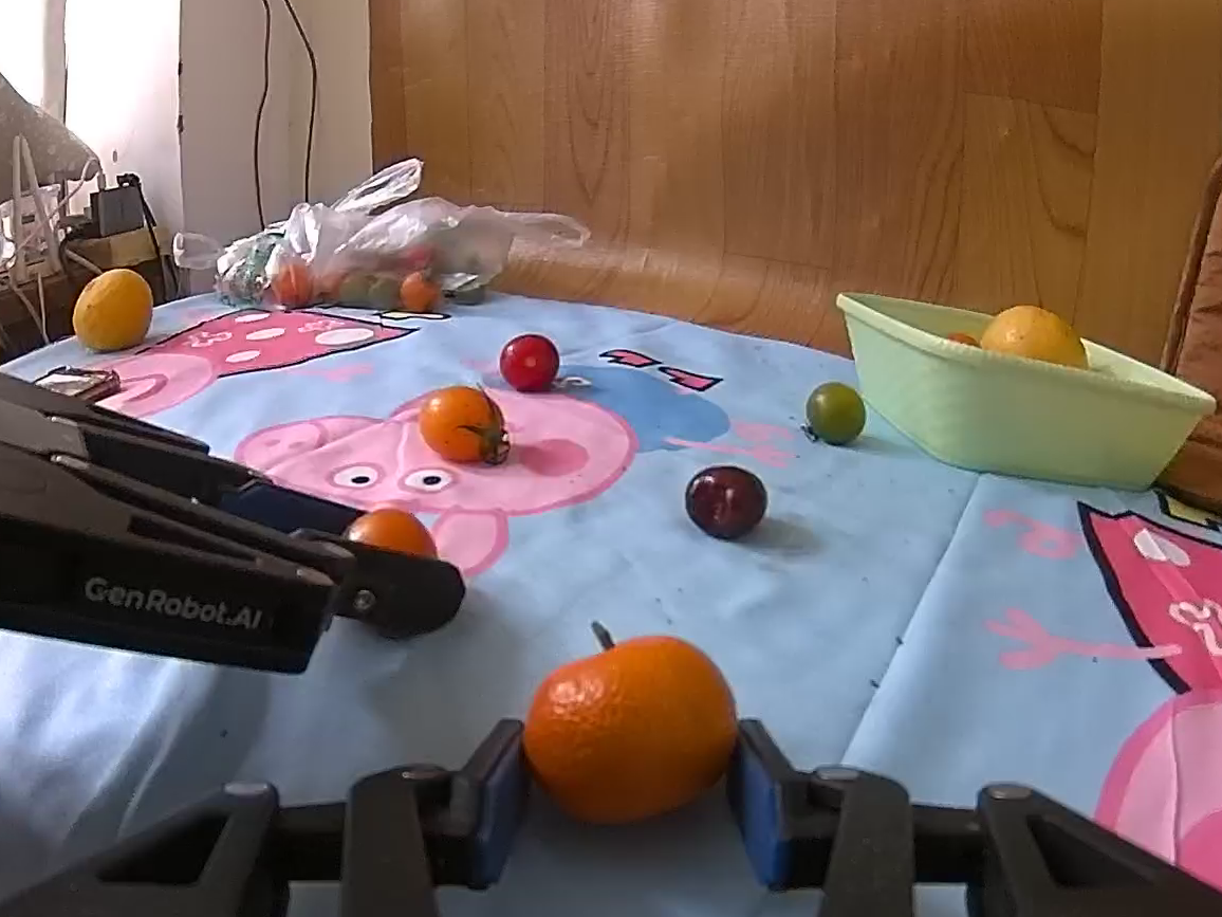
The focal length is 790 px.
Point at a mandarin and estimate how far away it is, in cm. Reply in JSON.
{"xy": [629, 726], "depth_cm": 12.0}
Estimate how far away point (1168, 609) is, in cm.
22.0
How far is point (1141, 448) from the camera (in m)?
0.307
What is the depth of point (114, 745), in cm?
16.0
